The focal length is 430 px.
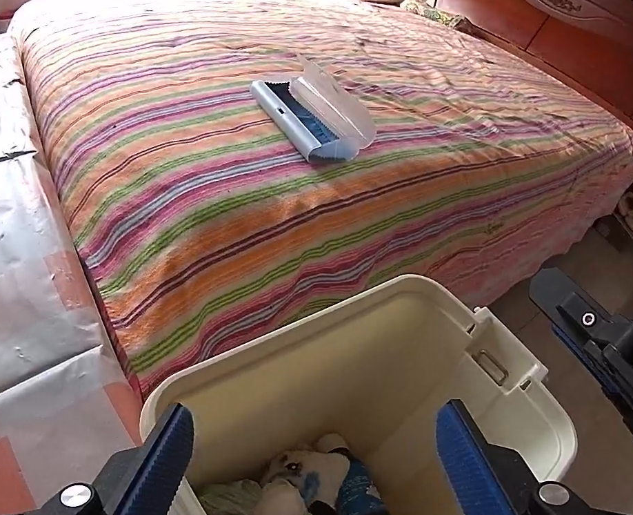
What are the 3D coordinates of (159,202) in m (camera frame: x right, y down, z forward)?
(-0.118, -0.043, 0.306)

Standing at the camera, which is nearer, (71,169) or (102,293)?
(102,293)

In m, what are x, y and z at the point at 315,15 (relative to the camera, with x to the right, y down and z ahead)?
(-0.002, -0.703, 1.090)

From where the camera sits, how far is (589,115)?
4.033 feet

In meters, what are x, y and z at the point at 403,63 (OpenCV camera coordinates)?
(0.181, -0.410, 0.817)

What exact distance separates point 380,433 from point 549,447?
16.0 centimetres

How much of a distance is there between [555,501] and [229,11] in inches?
43.03

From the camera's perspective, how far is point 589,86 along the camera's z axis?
5.135ft

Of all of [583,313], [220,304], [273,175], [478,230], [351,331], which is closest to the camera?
[583,313]

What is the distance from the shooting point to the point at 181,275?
27.6 cm

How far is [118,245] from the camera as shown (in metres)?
0.290

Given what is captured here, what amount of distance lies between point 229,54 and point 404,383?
52.8 centimetres

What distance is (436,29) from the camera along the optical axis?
5.272 feet

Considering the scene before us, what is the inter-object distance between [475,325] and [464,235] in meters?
0.294

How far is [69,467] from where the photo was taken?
0.491 feet

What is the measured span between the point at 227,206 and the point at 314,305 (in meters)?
0.117

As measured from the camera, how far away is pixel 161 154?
342mm

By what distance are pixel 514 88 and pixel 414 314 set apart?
1.078 m

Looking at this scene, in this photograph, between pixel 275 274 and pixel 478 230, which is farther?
pixel 478 230

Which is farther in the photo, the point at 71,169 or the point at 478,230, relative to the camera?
the point at 478,230

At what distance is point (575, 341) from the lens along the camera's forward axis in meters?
0.136

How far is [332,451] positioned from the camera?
0.349 m

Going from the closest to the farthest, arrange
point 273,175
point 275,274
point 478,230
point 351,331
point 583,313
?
point 583,313
point 351,331
point 275,274
point 273,175
point 478,230
